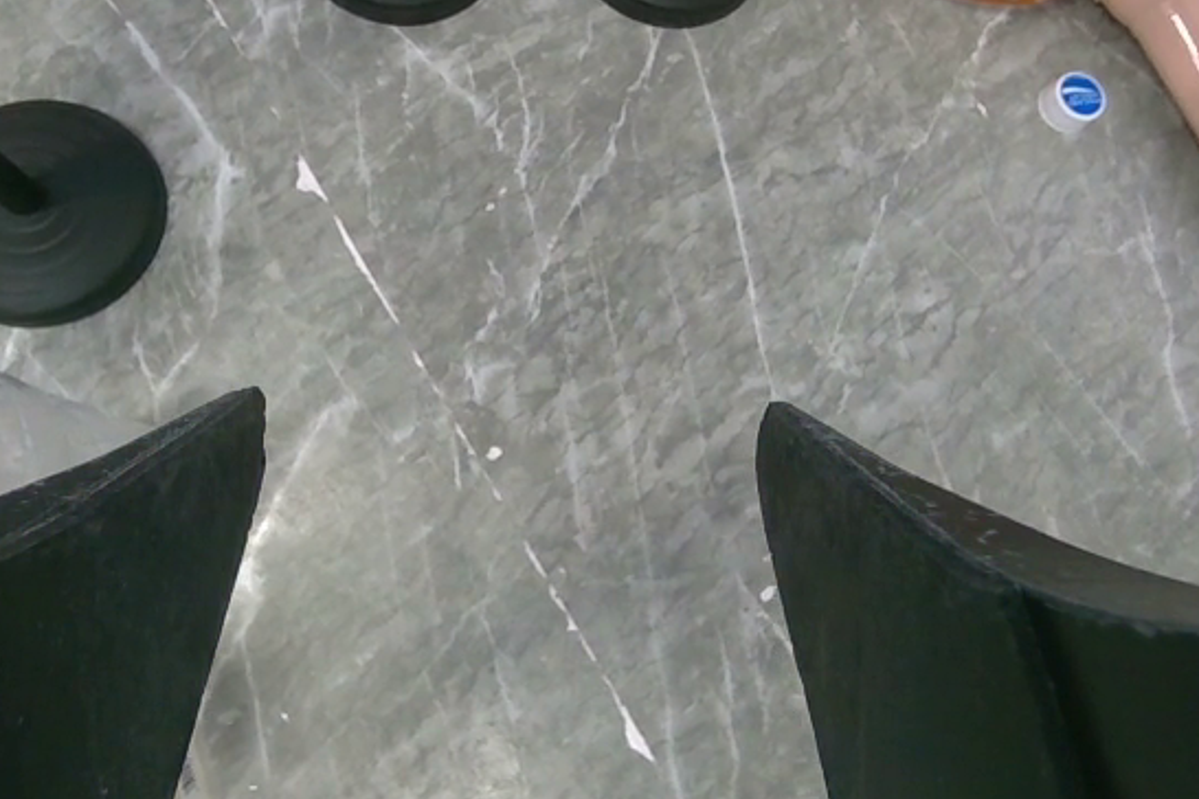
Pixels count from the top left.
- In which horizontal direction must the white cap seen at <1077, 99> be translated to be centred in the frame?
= left
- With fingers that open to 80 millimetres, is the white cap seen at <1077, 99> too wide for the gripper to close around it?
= no
